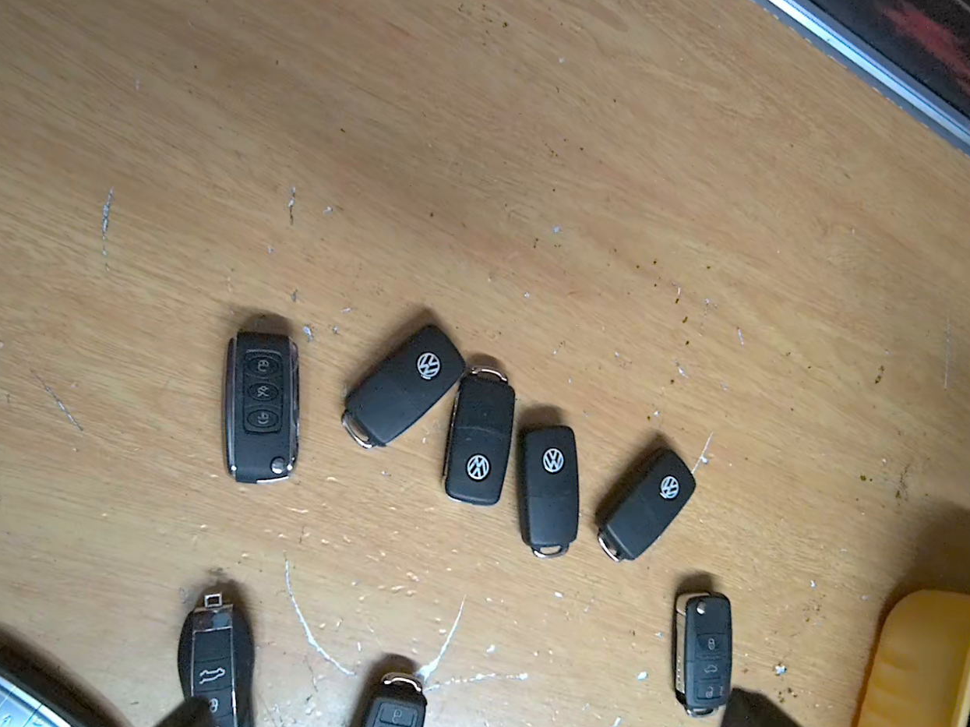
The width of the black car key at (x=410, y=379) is 33 mm.
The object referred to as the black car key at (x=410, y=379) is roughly 69 mm long.
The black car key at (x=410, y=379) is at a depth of 271 mm.
